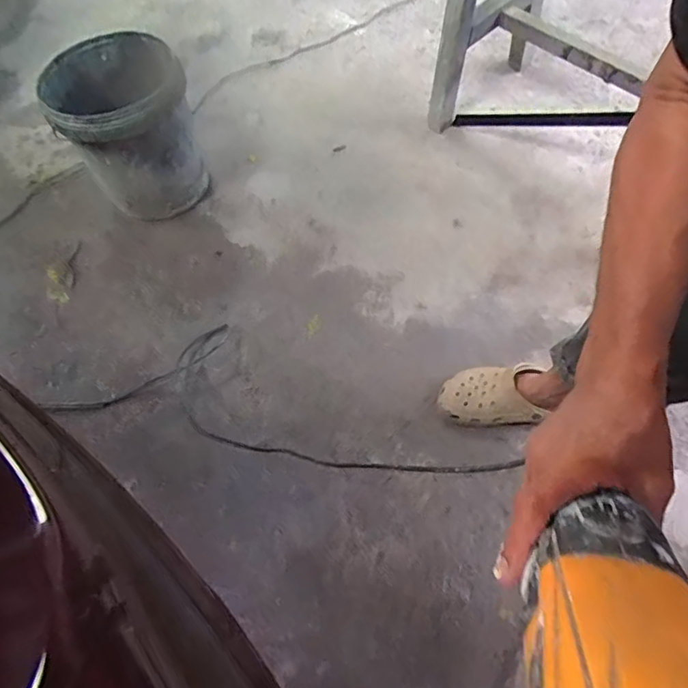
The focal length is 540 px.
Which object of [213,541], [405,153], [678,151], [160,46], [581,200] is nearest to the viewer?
[678,151]

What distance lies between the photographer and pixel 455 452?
3.206 feet

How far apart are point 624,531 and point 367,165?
122.8 cm

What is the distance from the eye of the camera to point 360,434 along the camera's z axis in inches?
40.22

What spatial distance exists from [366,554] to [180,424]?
421 millimetres

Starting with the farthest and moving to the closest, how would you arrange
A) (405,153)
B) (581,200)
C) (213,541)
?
(405,153) → (581,200) → (213,541)

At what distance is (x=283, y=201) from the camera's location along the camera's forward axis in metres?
1.294

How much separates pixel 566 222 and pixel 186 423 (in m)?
0.940

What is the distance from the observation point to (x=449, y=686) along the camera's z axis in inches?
32.41

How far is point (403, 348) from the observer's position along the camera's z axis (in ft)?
3.645

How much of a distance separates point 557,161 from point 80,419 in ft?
4.033

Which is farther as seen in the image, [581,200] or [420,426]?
[581,200]

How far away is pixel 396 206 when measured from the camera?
1.289 m

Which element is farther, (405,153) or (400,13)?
(400,13)

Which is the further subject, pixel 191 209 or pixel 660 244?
pixel 191 209

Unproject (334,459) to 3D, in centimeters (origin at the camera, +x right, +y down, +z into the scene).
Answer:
(-1.7, 21.3, 99.6)

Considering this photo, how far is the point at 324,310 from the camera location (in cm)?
116.3

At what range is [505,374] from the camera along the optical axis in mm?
1005

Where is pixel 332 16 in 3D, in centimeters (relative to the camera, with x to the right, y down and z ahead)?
(-3.5, -101.9, 167.0)

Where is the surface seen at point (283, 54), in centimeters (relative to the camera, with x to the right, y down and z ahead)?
(-18.2, -87.1, 162.0)

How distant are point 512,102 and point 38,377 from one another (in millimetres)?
1351

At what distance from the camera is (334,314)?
1.157 meters

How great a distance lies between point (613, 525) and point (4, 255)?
1.324 meters
